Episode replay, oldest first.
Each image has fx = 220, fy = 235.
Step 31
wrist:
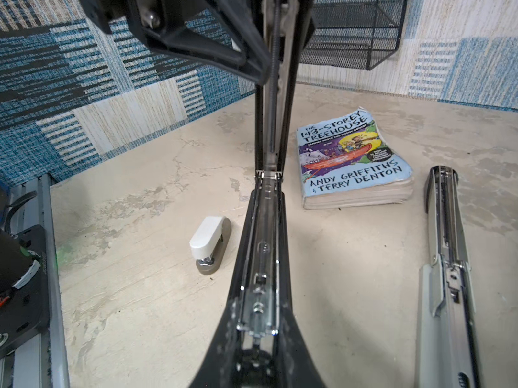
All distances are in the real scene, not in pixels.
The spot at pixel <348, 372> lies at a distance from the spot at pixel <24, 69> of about 27 inches.
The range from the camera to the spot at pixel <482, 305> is 7 inches.
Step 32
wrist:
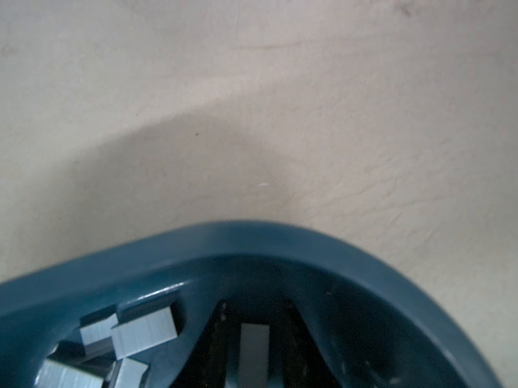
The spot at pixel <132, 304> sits 4 inches from the camera.
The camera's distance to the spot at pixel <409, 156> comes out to 4 inches.
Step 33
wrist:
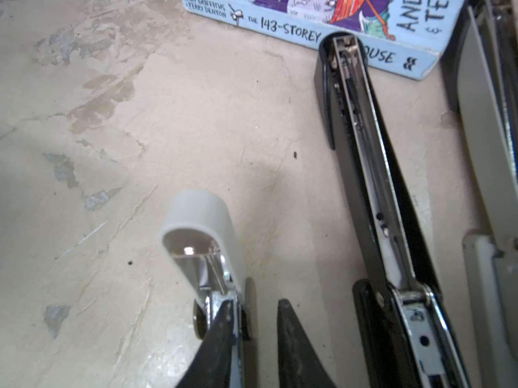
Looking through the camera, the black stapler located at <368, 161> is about 4 inches away.
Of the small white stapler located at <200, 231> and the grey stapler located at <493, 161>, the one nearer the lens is the small white stapler.
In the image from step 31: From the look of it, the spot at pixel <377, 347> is 7 inches from the camera.
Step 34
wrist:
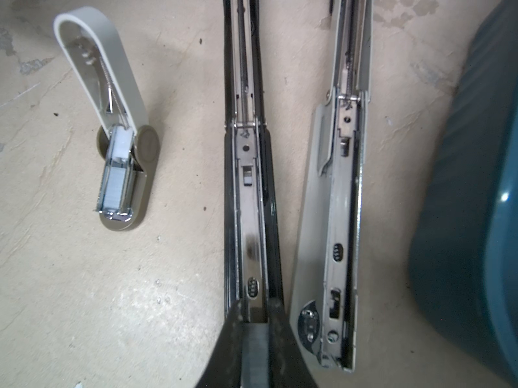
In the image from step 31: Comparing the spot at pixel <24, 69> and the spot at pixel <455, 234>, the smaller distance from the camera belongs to the spot at pixel <455, 234>.
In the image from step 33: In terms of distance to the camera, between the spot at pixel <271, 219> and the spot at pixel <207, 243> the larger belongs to the spot at pixel <271, 219>.
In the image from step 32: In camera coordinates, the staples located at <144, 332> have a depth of 4 inches.
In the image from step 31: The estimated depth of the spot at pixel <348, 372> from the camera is 7 inches.
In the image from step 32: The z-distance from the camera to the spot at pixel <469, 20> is 5 inches.
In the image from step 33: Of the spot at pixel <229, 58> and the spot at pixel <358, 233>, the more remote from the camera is the spot at pixel <229, 58>.
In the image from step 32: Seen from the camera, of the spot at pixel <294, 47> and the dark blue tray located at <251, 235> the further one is the spot at pixel <294, 47>.
